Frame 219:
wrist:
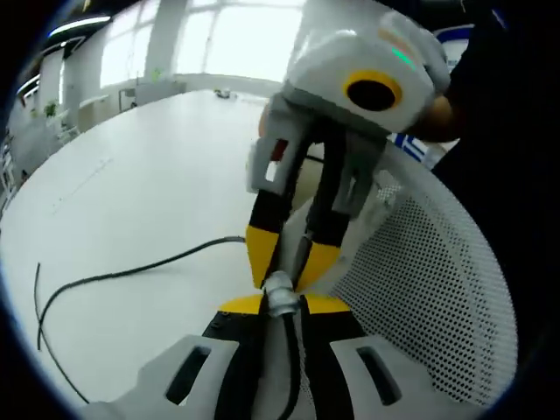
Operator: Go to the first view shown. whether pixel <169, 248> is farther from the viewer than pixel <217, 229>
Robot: No.
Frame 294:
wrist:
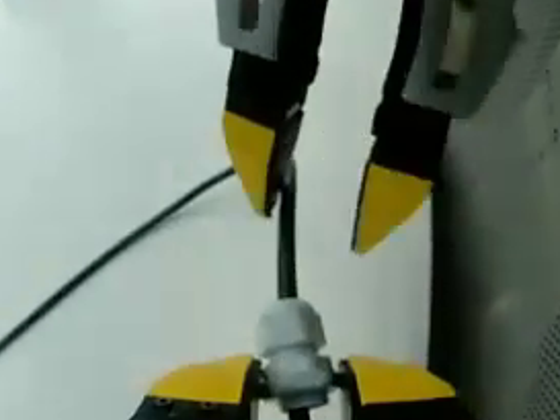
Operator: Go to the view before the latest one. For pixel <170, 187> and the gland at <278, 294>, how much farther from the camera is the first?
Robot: Roughly 241 mm.
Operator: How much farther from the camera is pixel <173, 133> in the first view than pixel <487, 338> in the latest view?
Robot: 360 mm.
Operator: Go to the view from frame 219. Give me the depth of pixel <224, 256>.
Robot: Roughly 274 mm.
